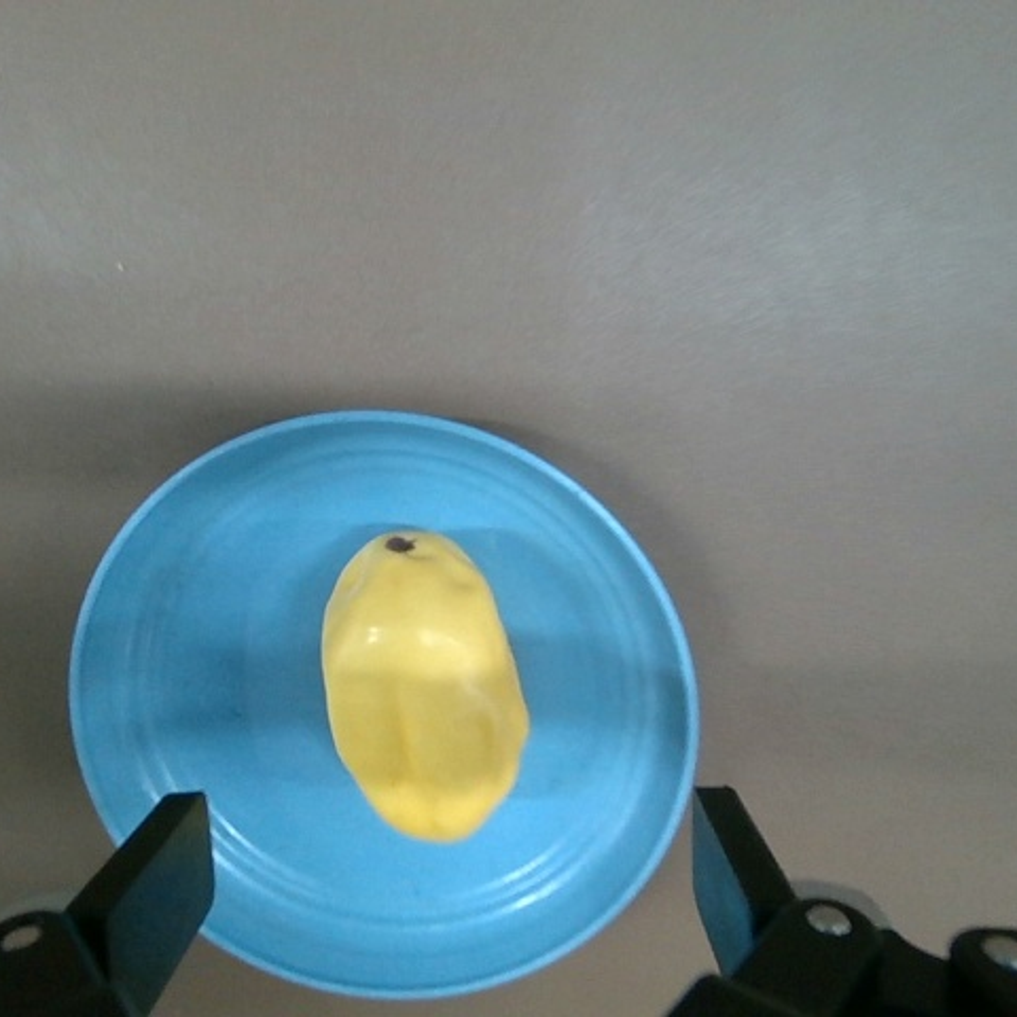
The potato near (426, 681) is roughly 51 millimetres across.
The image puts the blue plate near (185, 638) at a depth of 270 millimetres.
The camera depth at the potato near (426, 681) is 209 millimetres.
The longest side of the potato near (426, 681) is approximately 85 millimetres.
